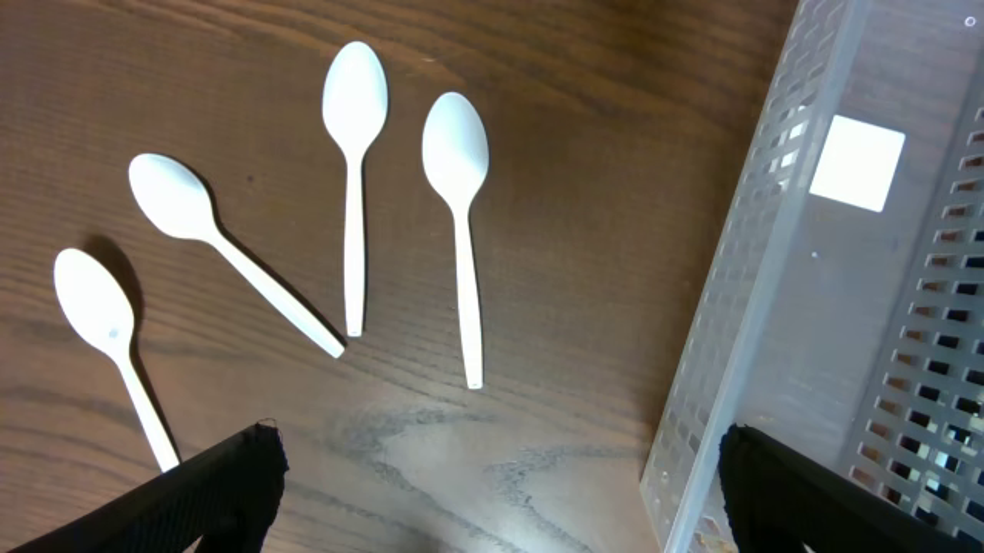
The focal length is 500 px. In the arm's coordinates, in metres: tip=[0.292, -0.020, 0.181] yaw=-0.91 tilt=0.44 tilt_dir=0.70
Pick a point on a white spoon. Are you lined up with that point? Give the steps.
White spoon: at (354, 100)
Spot straight below the gripper: (501, 331)
Offset right in the image ≈ -0.084 m
Offset up in the image ≈ 0.130 m
Image right, in the arm's axes = (cos(yaw), sin(yaw)) = (cos(-0.91), sin(-0.91)) = (0.614, -0.790)
Image up, in the arm's axes = (-sin(yaw), cos(yaw)) = (0.790, 0.614)
Move = offset right · image right + offset up · image up = -0.084 · (0.614, -0.790) + 0.130 · (0.790, 0.614) = (0.051, 0.146) m
Goal = tip + move = (0.292, -0.020) + (0.051, 0.146) = (0.343, 0.126) m
Length of the move = √(0.051² + 0.146²) = 0.155 m
Lined up (within 0.02 m)? 0.155 ≥ 0.02, so no
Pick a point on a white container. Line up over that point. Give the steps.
White container: at (832, 360)
Spot straight below the gripper: (501, 331)
Offset right in the image ≈ 0.188 m
Offset up in the image ≈ -0.014 m
Image right, in the arm's axes = (cos(yaw), sin(yaw)) = (cos(-0.91), sin(-0.91)) = (0.614, -0.790)
Image up, in the arm's axes = (-sin(yaw), cos(yaw)) = (0.790, 0.614)
Move = offset right · image right + offset up · image up = 0.188 · (0.614, -0.790) + (-0.014) · (0.790, 0.614) = (0.104, -0.157) m
Goal = tip + move = (0.292, -0.020) + (0.104, -0.157) = (0.396, -0.177) m
Length of the move = √(0.104² + (-0.157)²) = 0.188 m
Already lined up (within 0.02 m)? 0.188 ≥ 0.02, so no
